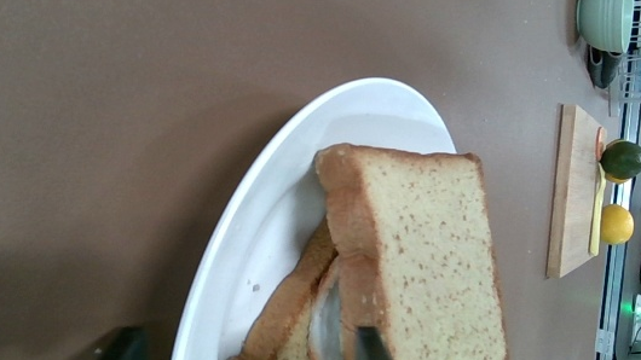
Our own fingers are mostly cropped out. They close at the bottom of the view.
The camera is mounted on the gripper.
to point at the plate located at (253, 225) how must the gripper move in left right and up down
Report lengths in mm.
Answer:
1 millimetre to the right; 43 millimetres up
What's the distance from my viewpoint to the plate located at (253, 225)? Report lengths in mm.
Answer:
159 millimetres
